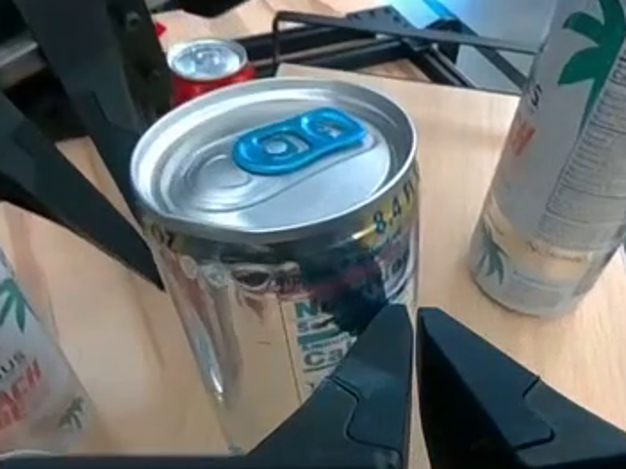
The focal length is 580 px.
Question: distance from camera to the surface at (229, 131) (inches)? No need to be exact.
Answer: about 5 inches

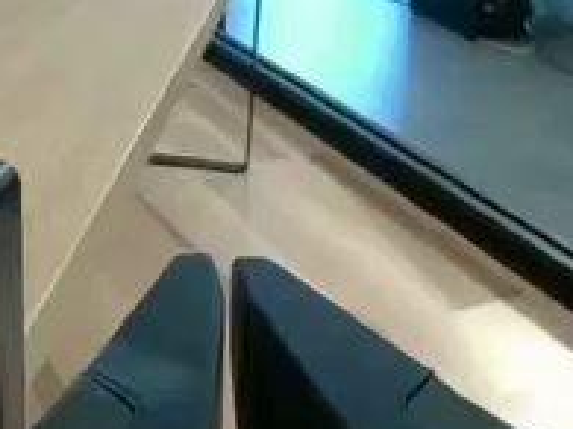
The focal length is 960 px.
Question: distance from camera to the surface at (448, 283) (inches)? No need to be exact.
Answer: about 17 inches

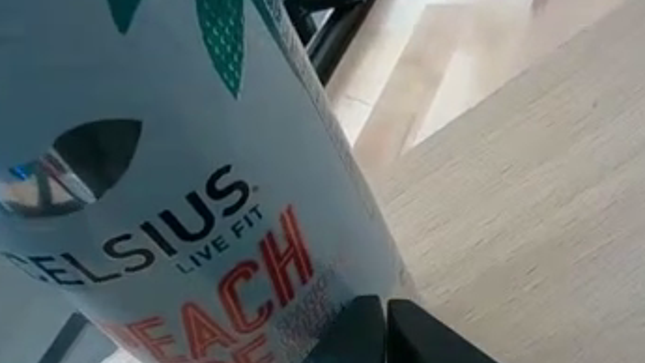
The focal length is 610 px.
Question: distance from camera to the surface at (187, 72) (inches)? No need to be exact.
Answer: about 3 inches

